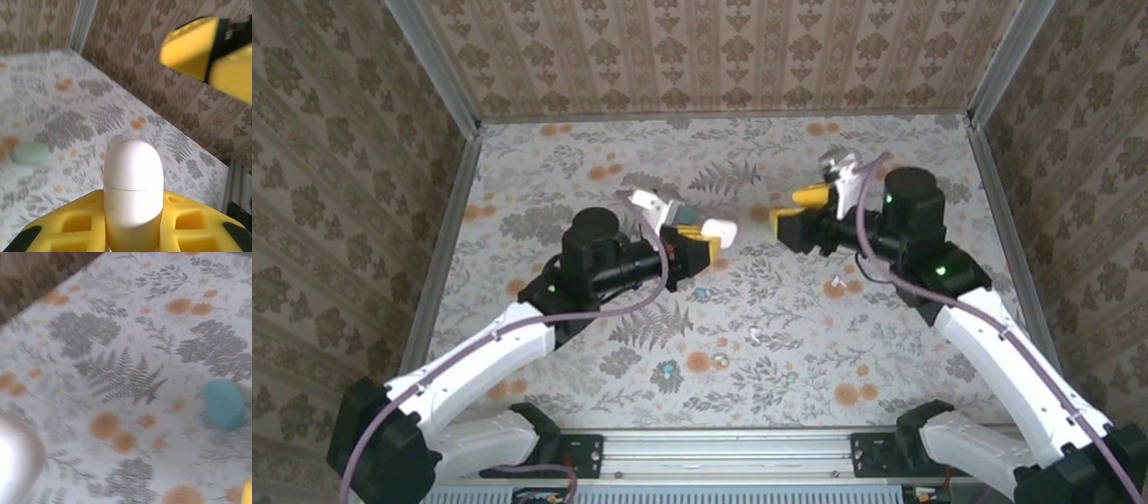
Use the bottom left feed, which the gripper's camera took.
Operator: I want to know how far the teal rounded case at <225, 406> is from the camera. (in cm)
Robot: 43.5 cm
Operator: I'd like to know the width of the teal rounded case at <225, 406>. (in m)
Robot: 0.042 m
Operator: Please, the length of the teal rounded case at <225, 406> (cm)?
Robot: 6.0 cm
